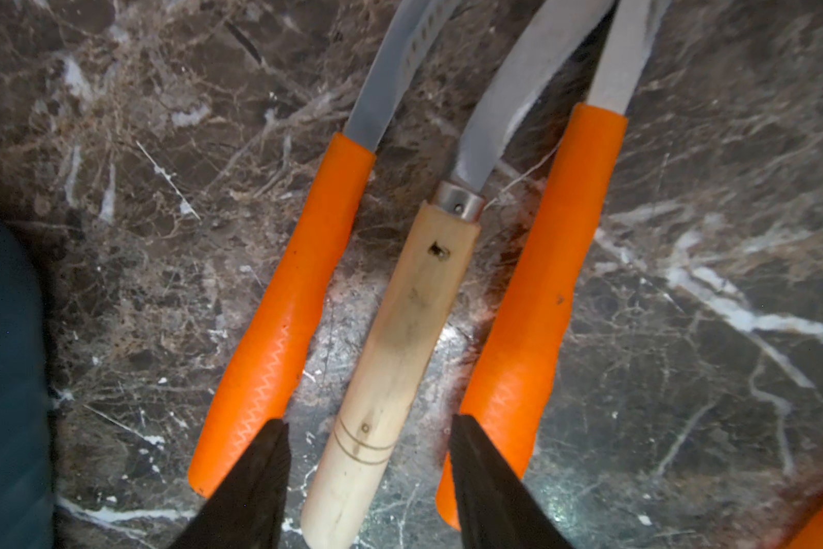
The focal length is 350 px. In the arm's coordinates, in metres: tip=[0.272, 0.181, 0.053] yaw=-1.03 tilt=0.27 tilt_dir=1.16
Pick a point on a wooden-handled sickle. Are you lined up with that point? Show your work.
Wooden-handled sickle: at (411, 315)
Going straight down, the gripper lands at: (382, 386)
Error right in the image: about 0.009 m
Error up in the image: about 0.024 m
Image right, in the arm's axes = (cos(yaw), sin(yaw)) = (cos(-1.03), sin(-1.03)) = (0.515, -0.857)
Image up, in the arm's axes = (-sin(yaw), cos(yaw)) = (0.857, 0.515)
Move = error right * image right + error up * image up = 0.009 * (0.515, -0.857) + 0.024 * (0.857, 0.515) = (0.025, 0.005) m
Goal = tip + move = (0.272, 0.181) + (0.025, 0.005) = (0.297, 0.186) m
Distance to move = sqrt(0.025^2 + 0.005^2) = 0.025 m
Lined up (within 0.02 m)? 0.025 >= 0.02, so no
